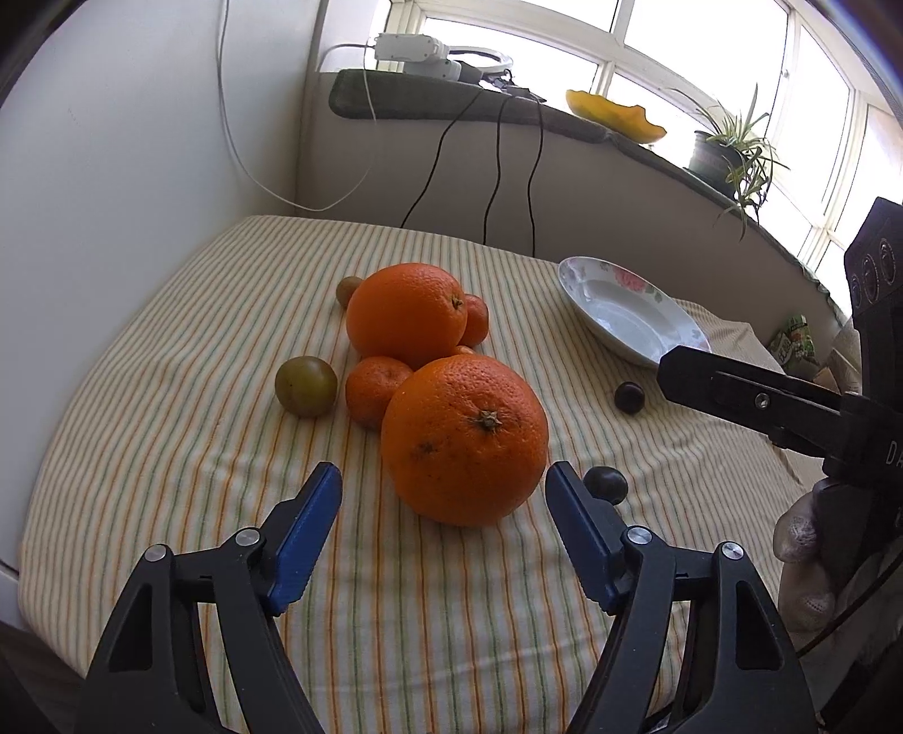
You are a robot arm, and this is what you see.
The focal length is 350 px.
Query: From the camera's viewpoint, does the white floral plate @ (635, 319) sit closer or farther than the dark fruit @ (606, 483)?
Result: farther
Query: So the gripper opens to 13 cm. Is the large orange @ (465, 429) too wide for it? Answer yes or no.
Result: No.
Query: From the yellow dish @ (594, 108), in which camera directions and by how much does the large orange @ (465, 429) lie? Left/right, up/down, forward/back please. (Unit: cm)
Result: 23.3 left; 44.9 down; 27.3 back
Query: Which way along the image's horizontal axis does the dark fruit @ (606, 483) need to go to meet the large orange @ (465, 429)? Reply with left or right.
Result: left
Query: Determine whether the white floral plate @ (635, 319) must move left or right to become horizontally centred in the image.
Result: left
